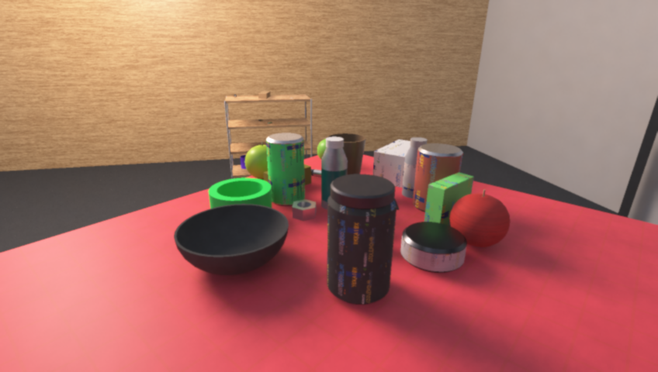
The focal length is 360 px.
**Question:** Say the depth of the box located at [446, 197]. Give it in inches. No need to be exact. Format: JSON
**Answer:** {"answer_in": 21}

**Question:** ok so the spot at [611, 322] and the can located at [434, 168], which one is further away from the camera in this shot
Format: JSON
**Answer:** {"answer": "can located at [434, 168]"}

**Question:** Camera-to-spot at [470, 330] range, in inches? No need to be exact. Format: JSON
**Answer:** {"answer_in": 15}

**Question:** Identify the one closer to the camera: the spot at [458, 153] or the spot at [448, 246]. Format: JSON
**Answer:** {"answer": "spot at [448, 246]"}

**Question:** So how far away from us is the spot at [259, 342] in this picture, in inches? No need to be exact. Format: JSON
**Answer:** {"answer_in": 14}

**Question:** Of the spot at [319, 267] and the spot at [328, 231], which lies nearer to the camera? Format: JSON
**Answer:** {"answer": "spot at [328, 231]"}

